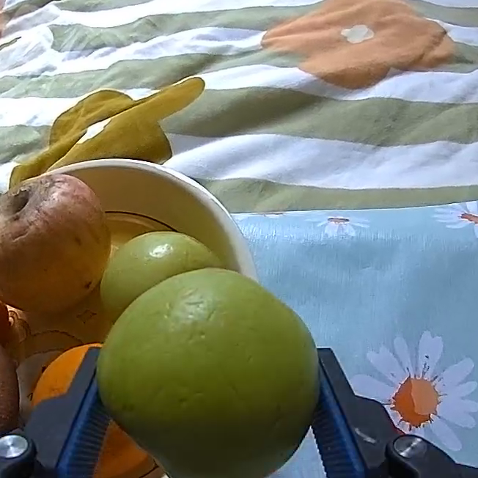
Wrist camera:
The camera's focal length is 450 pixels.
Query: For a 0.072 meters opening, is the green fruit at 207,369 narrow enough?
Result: yes
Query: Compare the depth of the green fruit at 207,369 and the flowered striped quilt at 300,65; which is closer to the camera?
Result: the green fruit
